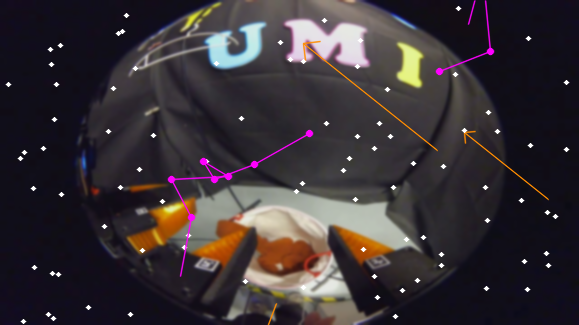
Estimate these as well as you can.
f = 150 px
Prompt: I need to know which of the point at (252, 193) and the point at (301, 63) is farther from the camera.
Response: the point at (252, 193)

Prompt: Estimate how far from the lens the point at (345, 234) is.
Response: 0.120m

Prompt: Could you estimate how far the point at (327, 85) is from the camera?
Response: 0.483m

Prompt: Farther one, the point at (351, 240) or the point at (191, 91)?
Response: the point at (191, 91)

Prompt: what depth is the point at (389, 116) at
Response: 0.519m

